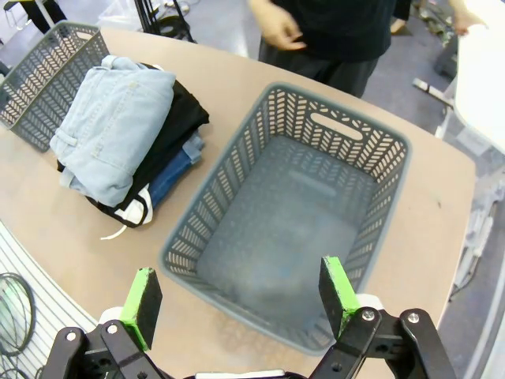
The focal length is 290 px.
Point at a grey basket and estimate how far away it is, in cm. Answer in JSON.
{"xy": [298, 191], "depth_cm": 46.1}
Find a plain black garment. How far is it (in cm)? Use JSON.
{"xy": [344, 31], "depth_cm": 57.1}
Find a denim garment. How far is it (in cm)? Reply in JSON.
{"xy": [107, 132], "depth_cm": 39.1}
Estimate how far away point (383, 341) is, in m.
0.086
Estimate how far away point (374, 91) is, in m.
1.626
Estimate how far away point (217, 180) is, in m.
0.368
